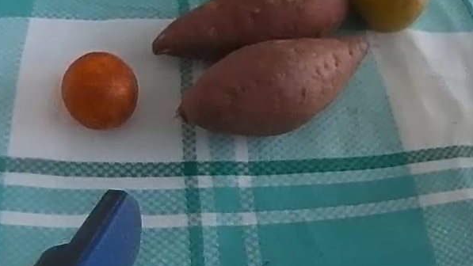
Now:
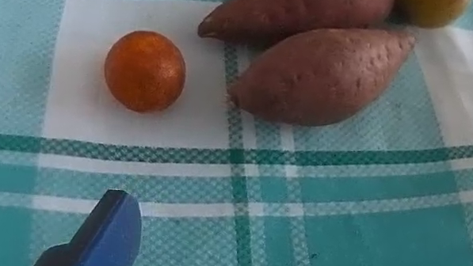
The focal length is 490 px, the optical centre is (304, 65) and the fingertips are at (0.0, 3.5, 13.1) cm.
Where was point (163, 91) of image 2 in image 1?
[115, 109]
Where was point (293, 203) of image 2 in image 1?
[246, 212]
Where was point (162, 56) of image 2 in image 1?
[113, 75]
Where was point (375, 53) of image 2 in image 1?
[322, 62]
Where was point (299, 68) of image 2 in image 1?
[242, 80]
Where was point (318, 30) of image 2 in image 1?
[265, 42]
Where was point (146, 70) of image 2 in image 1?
[98, 89]
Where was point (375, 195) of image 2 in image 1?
[331, 202]
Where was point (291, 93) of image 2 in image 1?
[235, 105]
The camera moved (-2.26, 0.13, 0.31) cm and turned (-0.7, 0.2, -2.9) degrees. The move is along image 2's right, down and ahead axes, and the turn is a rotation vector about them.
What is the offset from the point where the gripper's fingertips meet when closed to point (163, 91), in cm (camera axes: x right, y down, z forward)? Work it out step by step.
In image 1: (115, 109)
Lens distortion: too large to triangulate
Estimated depth ≈ 17.8 cm
Right of the camera ≈ -5.3 cm
Down from the camera ≈ 1.0 cm
Offset = (right, down, depth) - fingertips = (-5.3, 1.0, 17.8) - (0.0, 3.5, 13.1) = (-5.3, -2.5, 4.7) cm
Between the fingers? no
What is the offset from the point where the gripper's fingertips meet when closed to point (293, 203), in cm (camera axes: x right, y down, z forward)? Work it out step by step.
In image 1: (246, 212)
Lens distortion: small
With the camera's turn undone = (246, 212) rotated by (0.7, -0.2, 2.9) degrees = (237, 202)
Parallax in x = 237 - 293 = -56 px
Pixels from centre = 237 - 304 = -67 px
Depth = (focal length × move right - pixels from centre × move ahead) / parallax = (490 × (-2.26) - (-67) × 0.31) / (-56) = (-1107.4 - (-20.77)) / (-56) = -1086.63 / (-56) = 19.4 cm
Right of the camera = (x - centre x) × depth / focal length = (293 - 304) × 19.4 / 490 = -0.4 cm
Down from the camera = (y - centre y) × depth / focal length = (203 - 65) × 19.4 / 490 = 5.5 cm
Offset = (right, down, depth) - fingertips = (-0.4, 5.5, 19.4) - (0.0, 3.5, 13.1) = (-0.4, 2.0, 6.3) cm
Between the fingers? no
